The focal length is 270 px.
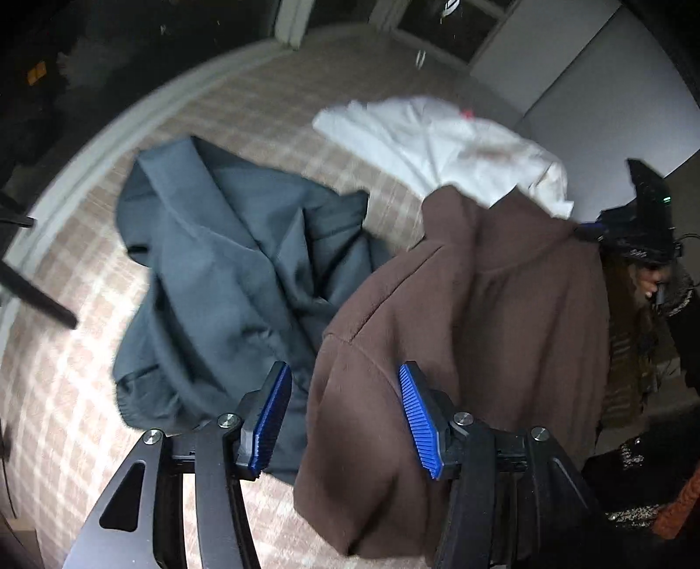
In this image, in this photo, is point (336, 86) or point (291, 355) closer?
point (291, 355)

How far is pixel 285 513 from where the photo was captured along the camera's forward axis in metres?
0.156

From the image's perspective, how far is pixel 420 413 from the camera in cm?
8.3

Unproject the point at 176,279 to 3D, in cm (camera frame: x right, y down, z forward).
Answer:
(-10.0, -0.8, 13.7)

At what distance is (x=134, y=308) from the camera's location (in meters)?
0.177

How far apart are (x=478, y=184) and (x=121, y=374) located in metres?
0.448

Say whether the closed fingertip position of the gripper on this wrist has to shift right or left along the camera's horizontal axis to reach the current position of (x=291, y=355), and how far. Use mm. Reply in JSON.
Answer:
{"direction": "left", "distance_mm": 27}

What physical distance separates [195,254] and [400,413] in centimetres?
13.5

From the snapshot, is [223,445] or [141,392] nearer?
[223,445]

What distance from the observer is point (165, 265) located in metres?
0.137

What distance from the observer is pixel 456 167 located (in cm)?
32.7

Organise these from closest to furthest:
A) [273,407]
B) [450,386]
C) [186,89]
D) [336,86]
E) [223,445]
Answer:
1. [223,445]
2. [273,407]
3. [450,386]
4. [186,89]
5. [336,86]

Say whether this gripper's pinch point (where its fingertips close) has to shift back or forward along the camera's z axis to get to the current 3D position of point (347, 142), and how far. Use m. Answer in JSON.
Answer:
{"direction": "forward", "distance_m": 0.196}

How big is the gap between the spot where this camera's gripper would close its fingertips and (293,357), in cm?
2.7

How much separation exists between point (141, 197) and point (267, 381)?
0.634 feet

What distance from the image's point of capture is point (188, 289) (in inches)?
5.38

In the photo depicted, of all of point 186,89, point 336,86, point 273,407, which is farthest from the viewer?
point 336,86

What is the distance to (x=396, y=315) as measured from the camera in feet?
0.424

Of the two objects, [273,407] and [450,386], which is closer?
[273,407]

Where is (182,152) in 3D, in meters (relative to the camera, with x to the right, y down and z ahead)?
(-0.121, -0.104, 0.151)

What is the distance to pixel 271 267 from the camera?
5.22 inches

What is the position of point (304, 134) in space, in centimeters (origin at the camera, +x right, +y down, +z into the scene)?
(-5.5, -21.6, 31.5)

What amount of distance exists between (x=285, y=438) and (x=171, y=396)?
0.260 ft

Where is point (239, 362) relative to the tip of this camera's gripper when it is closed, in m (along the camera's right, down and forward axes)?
(-0.058, 0.004, 0.007)

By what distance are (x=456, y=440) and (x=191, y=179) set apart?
195 mm

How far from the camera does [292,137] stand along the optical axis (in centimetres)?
30.6

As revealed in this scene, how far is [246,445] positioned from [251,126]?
366 mm
